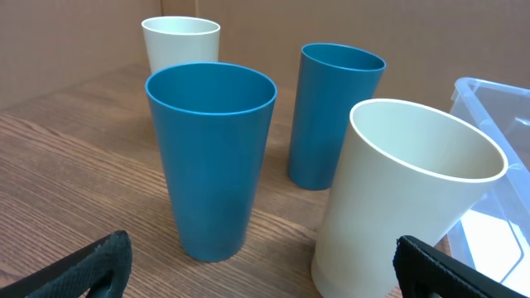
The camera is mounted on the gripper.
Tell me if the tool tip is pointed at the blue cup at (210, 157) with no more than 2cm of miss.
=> No
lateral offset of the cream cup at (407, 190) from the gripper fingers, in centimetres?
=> Right by 7.5cm
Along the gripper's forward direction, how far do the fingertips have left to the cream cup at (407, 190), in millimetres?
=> Approximately 47mm
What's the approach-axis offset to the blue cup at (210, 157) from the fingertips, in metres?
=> Approximately 0.082m
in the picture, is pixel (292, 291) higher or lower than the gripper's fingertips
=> Lower
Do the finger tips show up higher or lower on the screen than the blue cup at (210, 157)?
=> Lower
